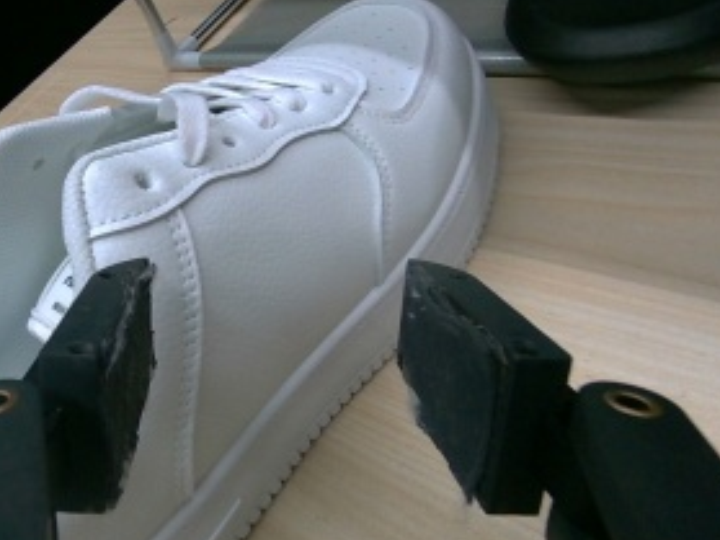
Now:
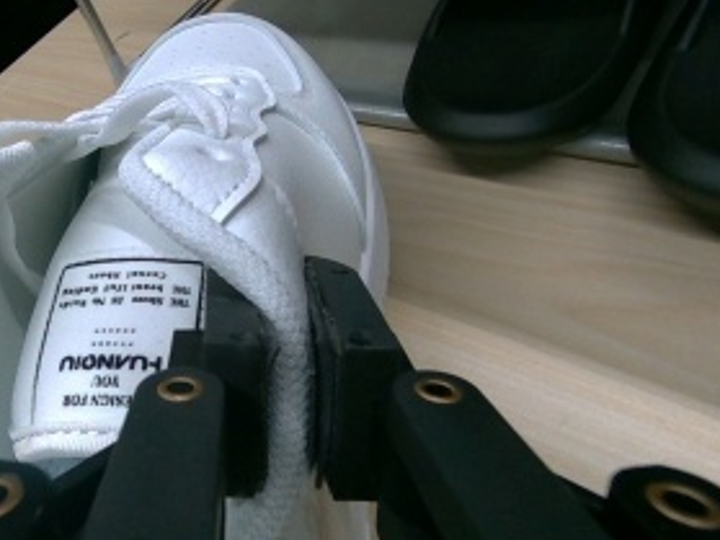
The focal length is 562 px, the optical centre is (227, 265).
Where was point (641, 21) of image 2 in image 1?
out of view
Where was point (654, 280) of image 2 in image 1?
out of view
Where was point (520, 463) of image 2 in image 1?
on the gripper
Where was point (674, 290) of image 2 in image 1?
out of view
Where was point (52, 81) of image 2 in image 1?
[99, 72]
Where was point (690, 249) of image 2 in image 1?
out of view
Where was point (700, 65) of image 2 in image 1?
out of view
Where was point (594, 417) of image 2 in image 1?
out of view
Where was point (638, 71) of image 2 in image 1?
out of view
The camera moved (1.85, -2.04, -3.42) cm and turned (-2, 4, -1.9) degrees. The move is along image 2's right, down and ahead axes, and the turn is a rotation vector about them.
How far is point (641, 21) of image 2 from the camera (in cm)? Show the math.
Match in image 1: out of view, so can't triangulate
Estimated depth ≈ 22.9 cm
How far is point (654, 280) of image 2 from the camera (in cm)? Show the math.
Match in image 1: out of view, so can't triangulate
Estimated depth ≈ 20.1 cm
